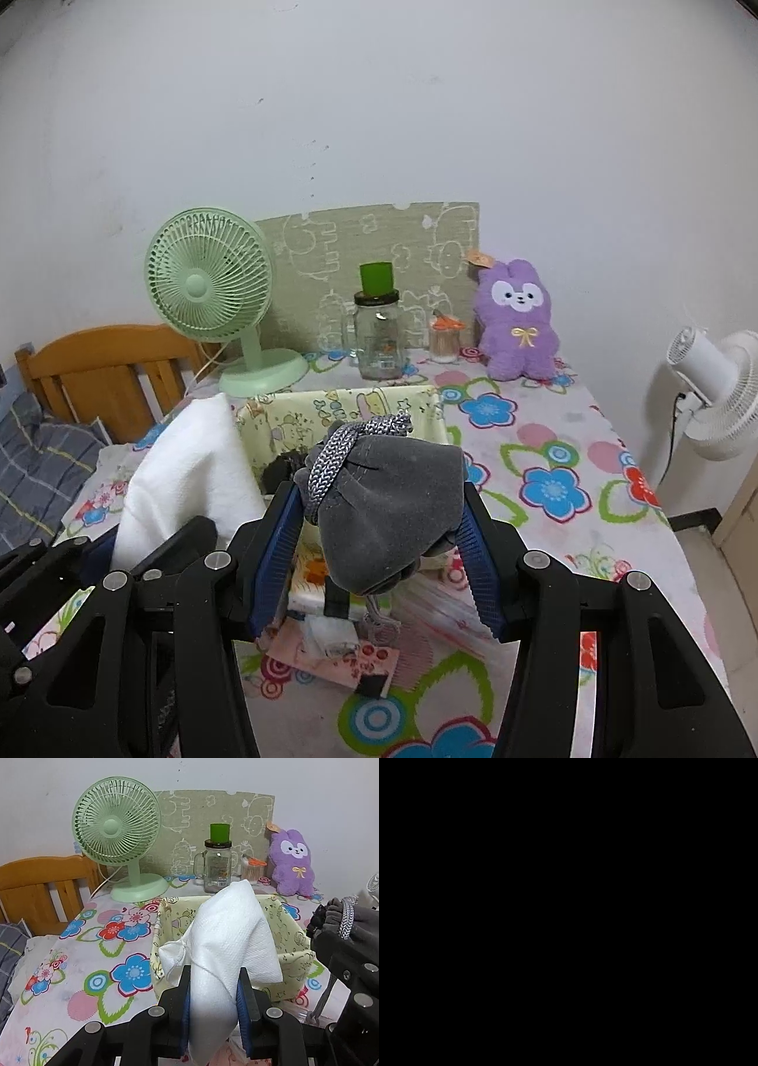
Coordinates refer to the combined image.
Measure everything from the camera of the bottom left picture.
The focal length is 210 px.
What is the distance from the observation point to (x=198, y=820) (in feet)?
1.995

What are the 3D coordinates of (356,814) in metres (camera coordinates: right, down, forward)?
(0.598, -0.372, 0.528)

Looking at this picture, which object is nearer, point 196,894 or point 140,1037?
point 140,1037

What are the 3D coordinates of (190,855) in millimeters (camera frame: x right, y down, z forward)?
(1, -185, 668)

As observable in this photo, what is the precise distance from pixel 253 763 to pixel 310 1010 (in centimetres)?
65.2

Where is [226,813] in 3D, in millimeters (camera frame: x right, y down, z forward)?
(109, -305, 594)

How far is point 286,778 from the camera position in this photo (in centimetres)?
51.0

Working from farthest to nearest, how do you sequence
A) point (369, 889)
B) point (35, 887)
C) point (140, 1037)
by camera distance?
point (35, 887)
point (369, 889)
point (140, 1037)

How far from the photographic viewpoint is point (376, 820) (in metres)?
0.519

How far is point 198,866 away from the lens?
67.4cm

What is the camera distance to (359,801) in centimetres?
50.0

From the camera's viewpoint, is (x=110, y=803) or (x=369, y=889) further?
(x=369, y=889)

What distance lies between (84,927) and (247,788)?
1.958 ft

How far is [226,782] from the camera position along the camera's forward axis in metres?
0.542

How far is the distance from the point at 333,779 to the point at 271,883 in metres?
0.451

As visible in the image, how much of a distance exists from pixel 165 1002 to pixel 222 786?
25.02 inches

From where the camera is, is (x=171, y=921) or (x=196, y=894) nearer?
(x=171, y=921)

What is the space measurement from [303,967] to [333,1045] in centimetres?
19.5

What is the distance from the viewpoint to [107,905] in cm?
53.8

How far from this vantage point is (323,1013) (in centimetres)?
23.0

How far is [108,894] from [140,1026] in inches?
23.35

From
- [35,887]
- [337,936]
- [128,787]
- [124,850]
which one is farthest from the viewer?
[35,887]

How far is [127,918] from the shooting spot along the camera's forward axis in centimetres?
47.8
